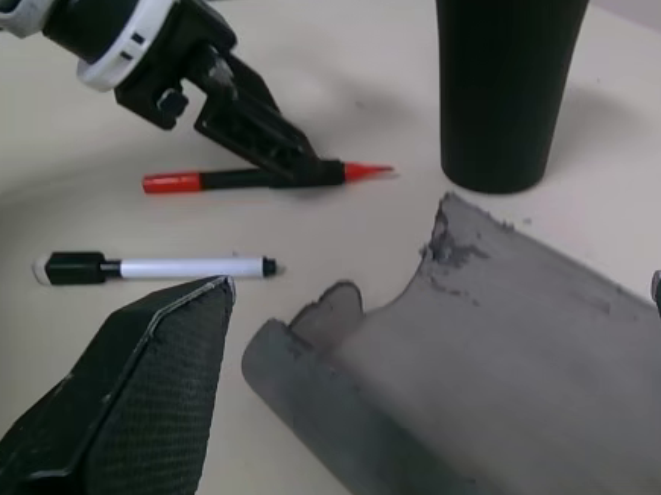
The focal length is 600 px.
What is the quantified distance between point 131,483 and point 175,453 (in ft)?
0.039

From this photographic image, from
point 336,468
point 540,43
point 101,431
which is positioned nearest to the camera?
point 101,431

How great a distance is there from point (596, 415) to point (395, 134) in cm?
23.0

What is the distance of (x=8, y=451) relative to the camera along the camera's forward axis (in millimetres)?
59

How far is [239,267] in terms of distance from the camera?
0.285 m

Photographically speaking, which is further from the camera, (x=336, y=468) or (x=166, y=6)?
(x=166, y=6)

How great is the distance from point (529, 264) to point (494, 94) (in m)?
0.081

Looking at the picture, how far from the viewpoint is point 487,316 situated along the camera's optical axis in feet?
0.814

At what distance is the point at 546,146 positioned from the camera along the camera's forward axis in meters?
0.311

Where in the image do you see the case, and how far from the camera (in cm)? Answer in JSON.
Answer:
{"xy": [512, 412], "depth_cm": 21.1}

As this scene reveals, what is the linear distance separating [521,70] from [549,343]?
125 millimetres

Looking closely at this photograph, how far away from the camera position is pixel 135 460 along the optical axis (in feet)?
0.218

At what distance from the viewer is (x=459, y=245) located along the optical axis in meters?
0.285

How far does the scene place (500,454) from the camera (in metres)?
0.198

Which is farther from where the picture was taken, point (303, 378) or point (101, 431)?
point (303, 378)

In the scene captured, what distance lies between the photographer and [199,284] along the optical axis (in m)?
0.090

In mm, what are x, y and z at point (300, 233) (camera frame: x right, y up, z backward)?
(-15, 7, -311)

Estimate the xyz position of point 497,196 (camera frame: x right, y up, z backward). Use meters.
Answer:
(0.091, 0.028, -0.321)
